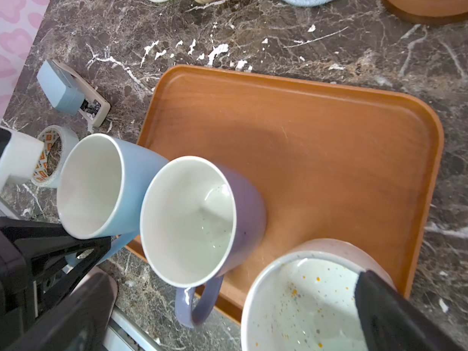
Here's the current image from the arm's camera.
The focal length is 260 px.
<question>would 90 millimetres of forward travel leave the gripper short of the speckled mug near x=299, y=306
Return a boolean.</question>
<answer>false</answer>
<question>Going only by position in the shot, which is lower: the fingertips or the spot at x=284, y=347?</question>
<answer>The spot at x=284, y=347 is lower in the shot.</answer>
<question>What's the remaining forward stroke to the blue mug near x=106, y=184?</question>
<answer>Around 141 millimetres to go.</answer>
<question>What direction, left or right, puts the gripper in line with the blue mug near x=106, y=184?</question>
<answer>Pretty sure it's left.</answer>
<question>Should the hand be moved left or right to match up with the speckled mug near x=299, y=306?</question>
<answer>Right, no doubt.</answer>
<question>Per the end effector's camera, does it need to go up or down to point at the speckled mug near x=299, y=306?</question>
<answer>Go down to aim at the speckled mug near x=299, y=306.</answer>
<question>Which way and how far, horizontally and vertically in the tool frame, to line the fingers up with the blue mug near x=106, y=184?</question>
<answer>The alignment correction needed for the blue mug near x=106, y=184 in the gripper's frame is 118 millimetres left and 58 millimetres down.</answer>
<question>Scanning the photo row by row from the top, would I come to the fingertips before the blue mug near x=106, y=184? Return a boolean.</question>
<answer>False.</answer>
